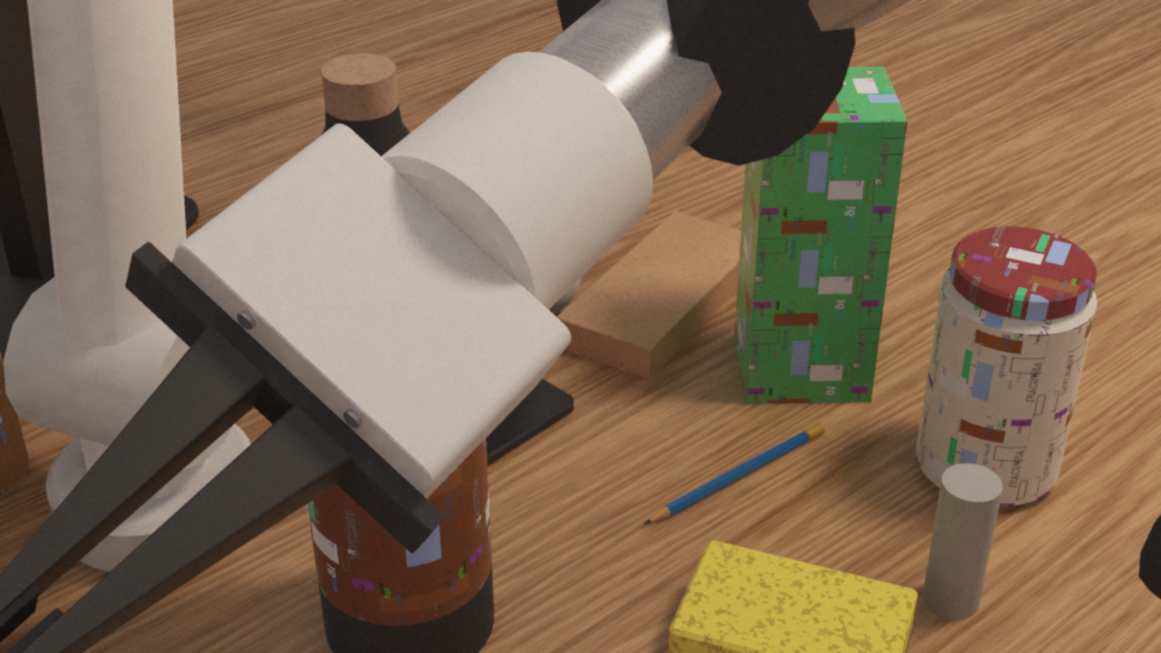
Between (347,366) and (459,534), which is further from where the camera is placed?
(459,534)

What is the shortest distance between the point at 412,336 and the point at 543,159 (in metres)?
0.06

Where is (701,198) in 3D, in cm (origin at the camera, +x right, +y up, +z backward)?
(9.2, 9.7, -115.8)

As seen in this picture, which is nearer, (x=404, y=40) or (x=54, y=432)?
(x=54, y=432)

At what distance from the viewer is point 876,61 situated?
4.467 ft

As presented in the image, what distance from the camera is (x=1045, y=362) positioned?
2.627 ft

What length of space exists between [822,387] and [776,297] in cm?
7.4

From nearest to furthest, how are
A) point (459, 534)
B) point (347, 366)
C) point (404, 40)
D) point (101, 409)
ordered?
point (347, 366) < point (459, 534) < point (101, 409) < point (404, 40)

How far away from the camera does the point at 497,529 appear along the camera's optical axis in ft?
2.79

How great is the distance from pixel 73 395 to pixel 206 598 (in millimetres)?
128

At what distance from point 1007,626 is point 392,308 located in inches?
20.59

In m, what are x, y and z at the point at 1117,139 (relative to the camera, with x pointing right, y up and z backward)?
(0.435, 0.152, -1.235)

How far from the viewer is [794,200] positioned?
863 mm

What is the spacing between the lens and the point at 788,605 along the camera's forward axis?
0.76 metres

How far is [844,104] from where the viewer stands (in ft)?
2.79

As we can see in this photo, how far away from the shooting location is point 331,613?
753mm

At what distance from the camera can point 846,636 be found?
73.9cm
